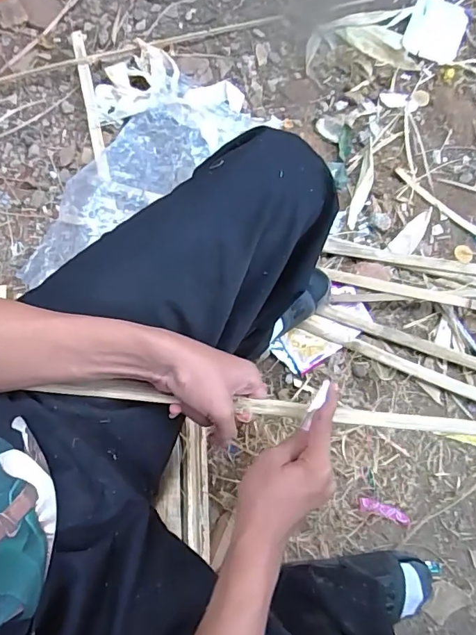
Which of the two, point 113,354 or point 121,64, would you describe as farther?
point 121,64

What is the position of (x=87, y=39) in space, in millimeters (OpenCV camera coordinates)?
(-344, -626, 1091)

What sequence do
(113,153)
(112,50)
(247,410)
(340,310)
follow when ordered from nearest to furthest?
(247,410)
(340,310)
(113,153)
(112,50)

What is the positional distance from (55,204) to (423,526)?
36.24 inches

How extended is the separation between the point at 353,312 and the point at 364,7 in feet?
2.40

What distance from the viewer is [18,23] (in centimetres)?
109.6

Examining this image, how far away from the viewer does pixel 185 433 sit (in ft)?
1.71

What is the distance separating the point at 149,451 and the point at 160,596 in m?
0.13

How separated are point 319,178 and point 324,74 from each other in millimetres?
772

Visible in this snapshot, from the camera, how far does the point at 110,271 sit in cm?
41.4

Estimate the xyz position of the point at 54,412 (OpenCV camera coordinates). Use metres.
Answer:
(-0.156, 0.081, 0.379)

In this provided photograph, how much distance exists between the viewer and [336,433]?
2.619 ft

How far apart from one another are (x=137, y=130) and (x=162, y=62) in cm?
15.7

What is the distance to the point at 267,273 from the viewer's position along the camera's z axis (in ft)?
1.40

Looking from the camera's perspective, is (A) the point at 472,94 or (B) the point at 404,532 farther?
(A) the point at 472,94

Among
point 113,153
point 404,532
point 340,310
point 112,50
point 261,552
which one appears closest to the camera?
point 261,552

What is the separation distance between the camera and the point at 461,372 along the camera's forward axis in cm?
85.1

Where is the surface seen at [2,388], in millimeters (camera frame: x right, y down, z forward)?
(-187, 57, 355)

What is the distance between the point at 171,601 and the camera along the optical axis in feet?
1.18

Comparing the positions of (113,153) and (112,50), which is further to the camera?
(112,50)

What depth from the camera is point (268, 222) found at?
1.312ft

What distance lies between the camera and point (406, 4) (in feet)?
3.68
